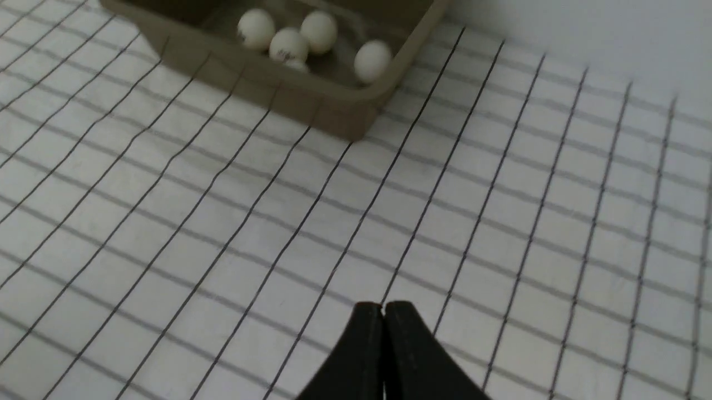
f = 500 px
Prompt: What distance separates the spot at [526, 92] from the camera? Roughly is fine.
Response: 550 mm.

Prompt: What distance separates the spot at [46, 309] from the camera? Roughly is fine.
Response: 400 mm.

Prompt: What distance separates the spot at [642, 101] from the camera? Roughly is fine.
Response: 546 mm.

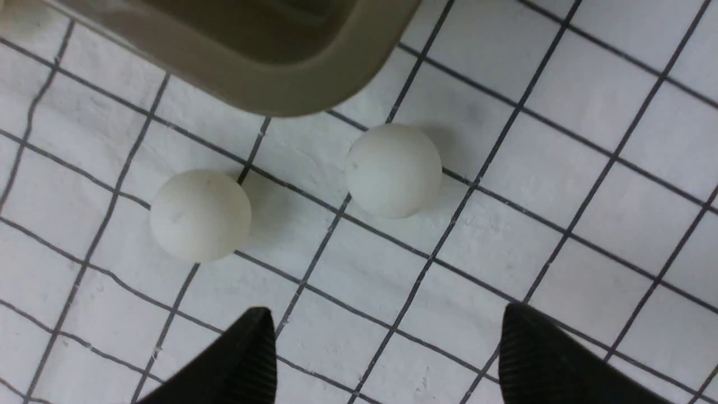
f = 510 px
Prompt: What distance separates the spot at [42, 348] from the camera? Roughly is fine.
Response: 251 mm.

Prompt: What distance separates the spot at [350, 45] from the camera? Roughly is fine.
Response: 138 mm.

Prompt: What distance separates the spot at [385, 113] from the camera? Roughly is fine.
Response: 227 mm.

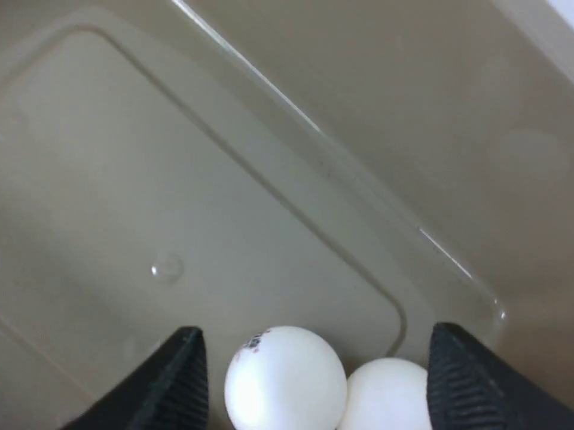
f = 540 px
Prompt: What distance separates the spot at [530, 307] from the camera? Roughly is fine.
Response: 220 mm.

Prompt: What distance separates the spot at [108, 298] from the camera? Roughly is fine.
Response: 189 mm.

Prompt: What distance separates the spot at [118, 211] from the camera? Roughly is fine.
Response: 196 mm.

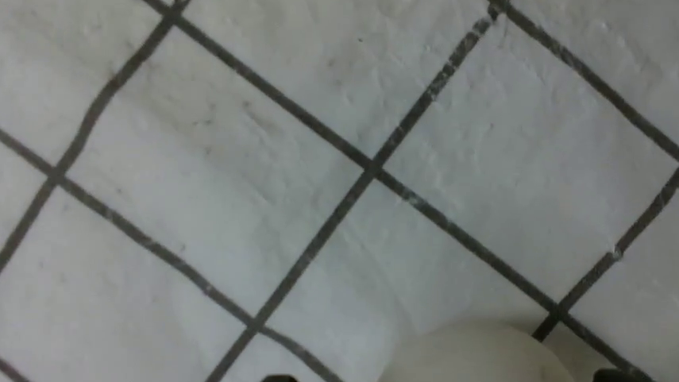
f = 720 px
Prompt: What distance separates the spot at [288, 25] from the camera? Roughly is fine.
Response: 143 mm.

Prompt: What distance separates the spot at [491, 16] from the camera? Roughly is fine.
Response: 139 mm.

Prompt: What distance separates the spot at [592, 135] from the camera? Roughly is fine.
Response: 139 mm.

